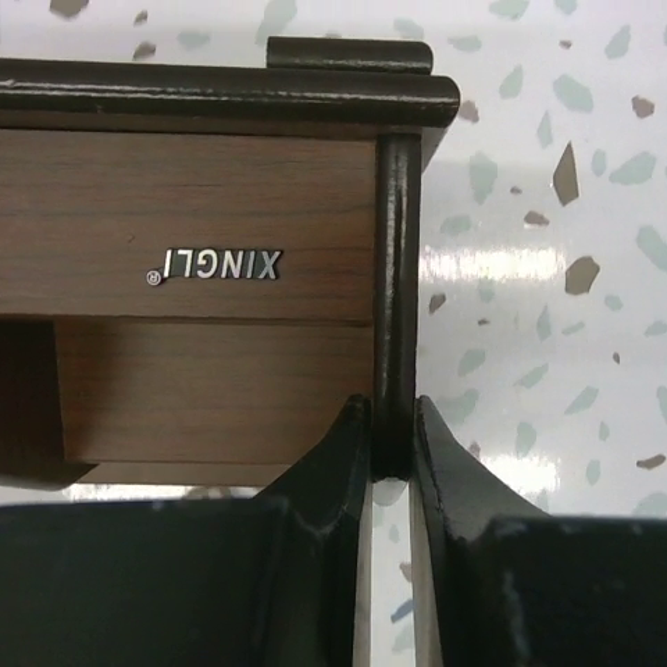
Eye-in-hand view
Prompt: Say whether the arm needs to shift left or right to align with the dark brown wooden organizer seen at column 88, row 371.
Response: left

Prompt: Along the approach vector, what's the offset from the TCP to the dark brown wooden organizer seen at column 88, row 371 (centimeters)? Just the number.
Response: 1.0

